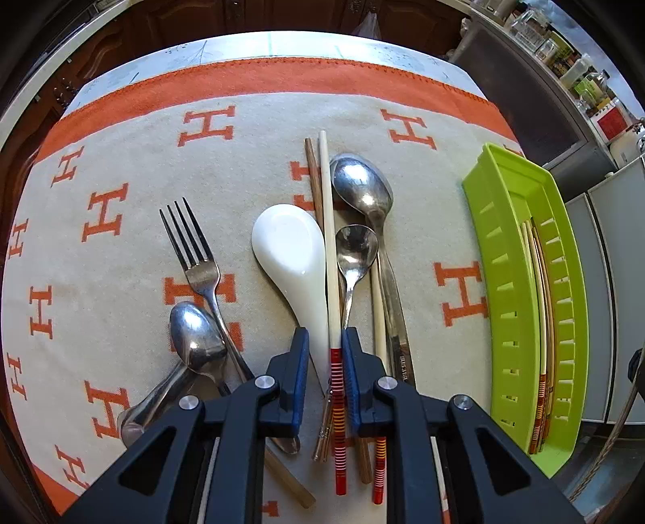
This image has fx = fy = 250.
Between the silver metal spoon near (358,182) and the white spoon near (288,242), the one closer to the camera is the white spoon.
